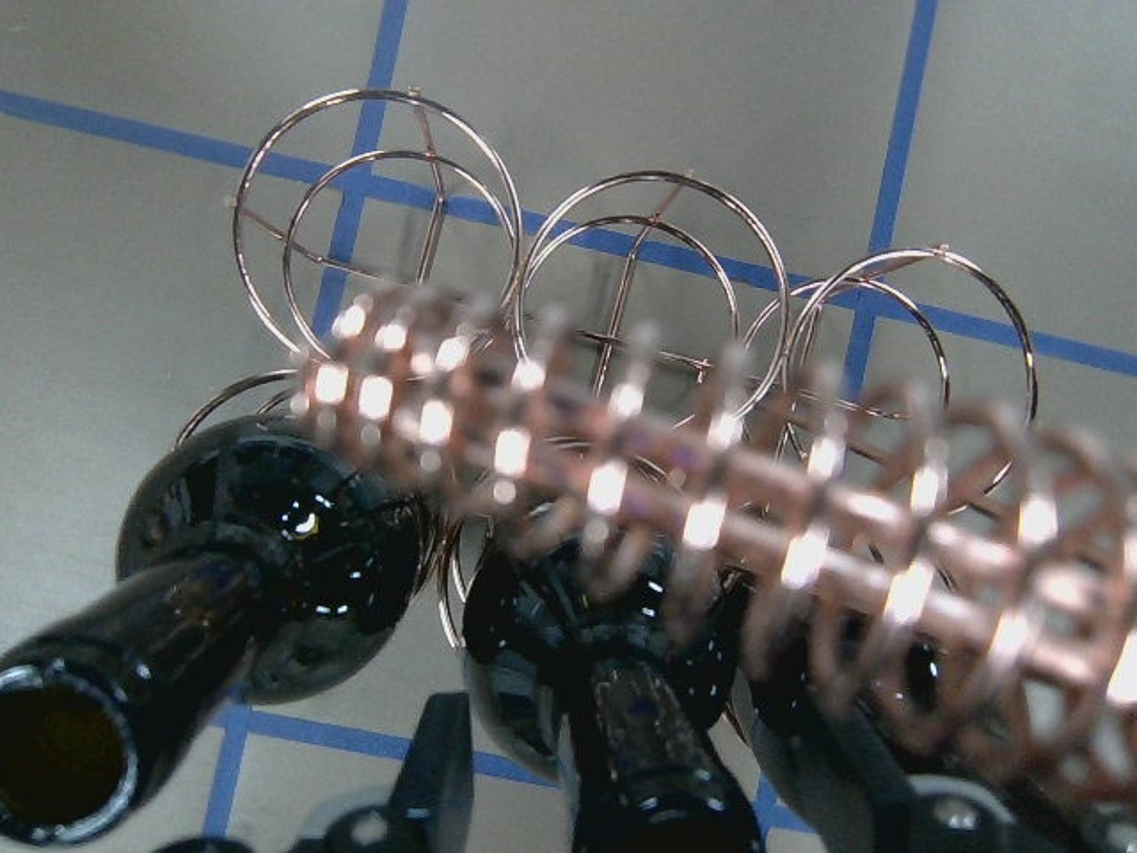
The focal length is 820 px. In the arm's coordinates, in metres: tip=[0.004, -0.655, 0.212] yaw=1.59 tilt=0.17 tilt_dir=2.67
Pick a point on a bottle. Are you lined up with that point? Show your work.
Bottle: pixel (270, 560)
Where the gripper would land: (634, 729)
Gap right in the picture ≈ -0.071 m
Gap up in the picture ≈ 0.033 m
Picture right, in the arm's axes = (cos(yaw), sin(yaw)) = (cos(1.59), sin(1.59)) = (-0.019, 1.000)
Picture up, in the arm's axes = (-sin(yaw), cos(yaw)) = (-1.000, -0.019)
Move = gap right × picture right + gap up × picture up = -0.071 × (-0.019, 1.000) + 0.033 × (-1.000, -0.019) = (-0.032, -0.072) m
New position = tip + move = (0.004, -0.655) + (-0.032, -0.072) = (-0.028, -0.727) m
Distance to move = √((-0.032)² + (-0.072)²) = 0.079 m
Lined up (within 0.02 m)? 0.079 ≥ 0.02, so no
